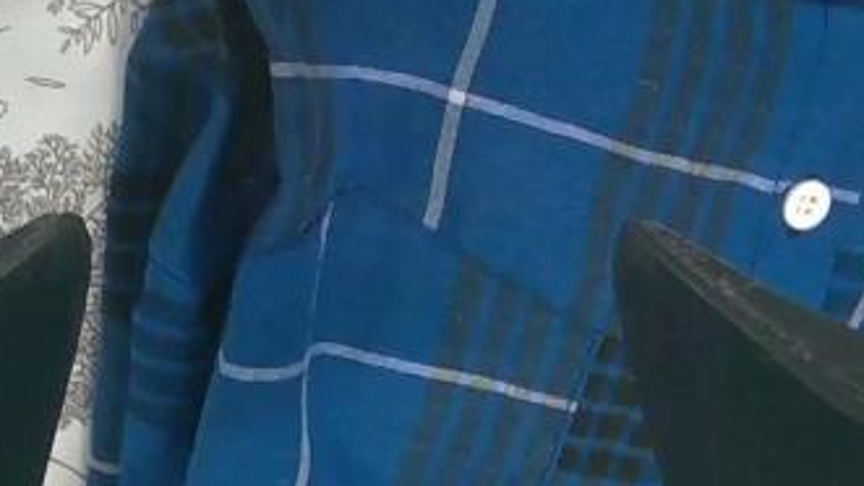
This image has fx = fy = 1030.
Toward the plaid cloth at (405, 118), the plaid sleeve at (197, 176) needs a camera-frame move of 44 millimetres to the right, 12 millimetres up and 8 millimetres forward.
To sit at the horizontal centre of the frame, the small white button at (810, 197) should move left.
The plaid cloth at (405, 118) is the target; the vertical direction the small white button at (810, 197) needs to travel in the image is up.
